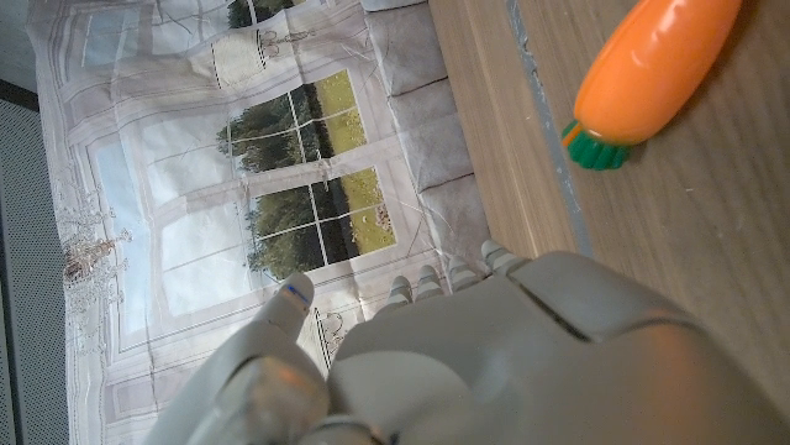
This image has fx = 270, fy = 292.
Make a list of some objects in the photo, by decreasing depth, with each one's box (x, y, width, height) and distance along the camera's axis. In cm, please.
1. printed fabric backdrop: [28, 0, 413, 444]; 51.6 cm
2. orange toy carrot: [563, 0, 178, 169]; 10.7 cm

